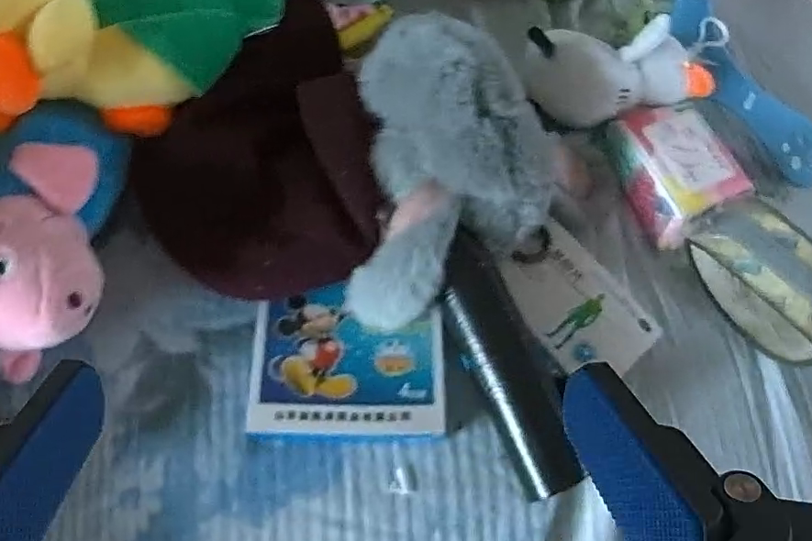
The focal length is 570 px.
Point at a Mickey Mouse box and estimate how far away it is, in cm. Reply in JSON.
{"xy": [346, 364], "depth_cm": 28.1}
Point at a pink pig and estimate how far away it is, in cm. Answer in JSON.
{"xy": [16, 272], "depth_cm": 25.3}
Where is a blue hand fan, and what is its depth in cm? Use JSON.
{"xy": [773, 128], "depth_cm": 32.8}
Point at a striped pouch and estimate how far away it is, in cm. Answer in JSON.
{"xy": [768, 281], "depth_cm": 24.3}
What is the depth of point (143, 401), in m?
0.295
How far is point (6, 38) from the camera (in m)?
0.238
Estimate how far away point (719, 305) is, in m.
0.287
